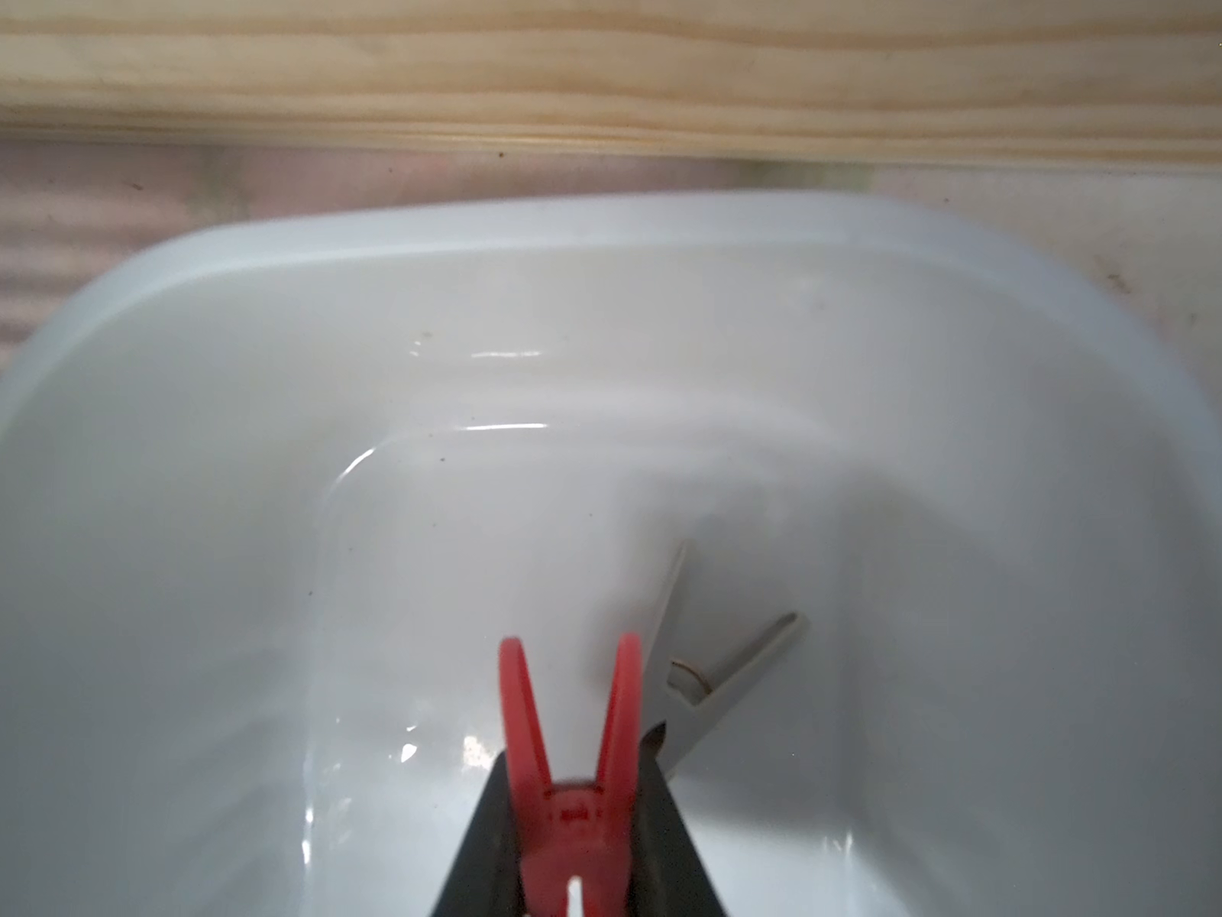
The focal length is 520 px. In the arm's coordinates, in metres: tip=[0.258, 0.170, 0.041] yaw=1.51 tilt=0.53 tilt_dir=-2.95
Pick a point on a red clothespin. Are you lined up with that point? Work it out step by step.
Red clothespin: at (573, 844)
Spot straight below the gripper: (566, 770)
Error right in the image ≈ 0.005 m
Error up in the image ≈ 0.001 m
Image right, in the arm's axes = (cos(yaw), sin(yaw)) = (cos(1.51), sin(1.51)) = (0.061, 0.998)
Image up, in the arm's axes = (-sin(yaw), cos(yaw)) = (-0.998, 0.061)
Move = error right × image right + error up × image up = 0.005 × (0.061, 0.998) + 0.001 × (-0.998, 0.061) = (-0.001, 0.005) m
New position = tip + move = (0.258, 0.170) + (-0.001, 0.005) = (0.257, 0.175) m
Distance to move = √((-0.001)² + 0.005²) = 0.005 m
Lined up (within 0.02 m)? 0.005 < 0.02, so yes
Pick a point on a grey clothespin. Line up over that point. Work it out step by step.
Grey clothespin: at (719, 675)
Spot straight below the gripper: (566, 770)
Error right in the image ≈ 0.031 m
Error up in the image ≈ 0.011 m
Image right, in the arm's axes = (cos(yaw), sin(yaw)) = (cos(1.51), sin(1.51)) = (0.061, 0.998)
Image up, in the arm's axes = (-sin(yaw), cos(yaw)) = (-0.998, 0.061)
Move = error right × image right + error up × image up = 0.031 × (0.061, 0.998) + 0.011 × (-0.998, 0.061) = (-0.009, 0.032) m
New position = tip + move = (0.258, 0.170) + (-0.009, 0.032) = (0.249, 0.202) m
Distance to move = √((-0.009)² + 0.032²) = 0.033 m
Lined up before moving (within 0.02 m)? 0.033 ≥ 0.02, so no
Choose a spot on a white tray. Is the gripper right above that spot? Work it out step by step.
White tray: at (139, 396)
Spot straight below the gripper: (566, 770)
Error right in the image ≈ -0.060 m
Error up in the image ≈ 0.060 m
Image right, in the arm's axes = (cos(yaw), sin(yaw)) = (cos(1.51), sin(1.51)) = (0.061, 0.998)
Image up, in the arm's axes = (-sin(yaw), cos(yaw)) = (-0.998, 0.061)
Move = error right × image right + error up × image up = -0.060 × (0.061, 0.998) + 0.060 × (-0.998, 0.061) = (-0.064, -0.056) m
New position = tip + move = (0.258, 0.170) + (-0.064, -0.056) = (0.194, 0.114) m
Distance to move = √((-0.064)² + (-0.056)²) = 0.085 m
Lined up (within 0.02 m)? 0.085 ≥ 0.02, so no
